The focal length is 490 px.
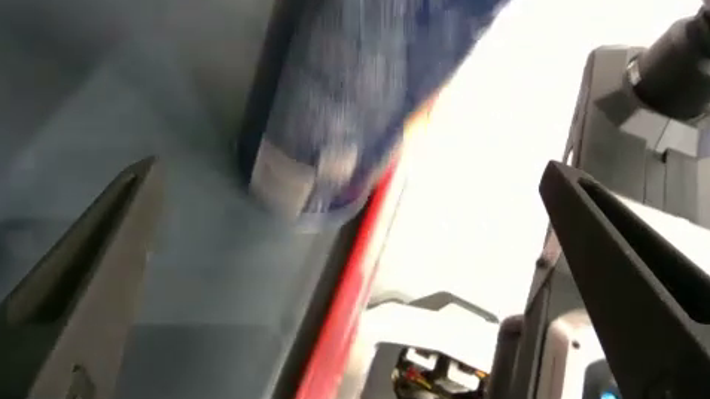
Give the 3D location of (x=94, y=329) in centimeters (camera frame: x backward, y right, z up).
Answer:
(-8.2, -4.5, -2.3)

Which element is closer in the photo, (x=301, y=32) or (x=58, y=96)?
(x=301, y=32)

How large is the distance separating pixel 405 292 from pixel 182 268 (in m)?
0.962

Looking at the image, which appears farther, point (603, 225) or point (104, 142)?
point (104, 142)

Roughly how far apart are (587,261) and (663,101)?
464mm

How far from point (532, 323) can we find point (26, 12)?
423 mm

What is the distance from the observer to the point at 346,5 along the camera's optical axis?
0.120 m

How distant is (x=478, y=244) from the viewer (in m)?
1.272

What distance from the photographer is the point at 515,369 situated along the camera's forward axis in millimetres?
440

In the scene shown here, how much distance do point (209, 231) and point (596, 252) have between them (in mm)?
148

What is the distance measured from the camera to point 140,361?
174 millimetres

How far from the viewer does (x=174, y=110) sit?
0.724ft

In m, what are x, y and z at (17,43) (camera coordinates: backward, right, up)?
(-0.213, -0.156, 0.072)

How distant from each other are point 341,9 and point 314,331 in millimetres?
130

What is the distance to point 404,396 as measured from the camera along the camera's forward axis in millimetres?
974

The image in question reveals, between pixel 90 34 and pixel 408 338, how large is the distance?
0.891 metres

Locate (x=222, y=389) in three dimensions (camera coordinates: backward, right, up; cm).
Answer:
(-17.8, -4.9, -7.1)

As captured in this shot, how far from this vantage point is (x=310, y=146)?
6.66 inches

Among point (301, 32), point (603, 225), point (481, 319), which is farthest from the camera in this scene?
point (481, 319)

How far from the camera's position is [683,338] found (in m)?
0.080

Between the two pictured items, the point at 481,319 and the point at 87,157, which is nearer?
the point at 87,157

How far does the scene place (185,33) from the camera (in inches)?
9.47

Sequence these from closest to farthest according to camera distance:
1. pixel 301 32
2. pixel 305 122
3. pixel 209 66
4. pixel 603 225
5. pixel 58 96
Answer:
1. pixel 603 225
2. pixel 301 32
3. pixel 305 122
4. pixel 58 96
5. pixel 209 66
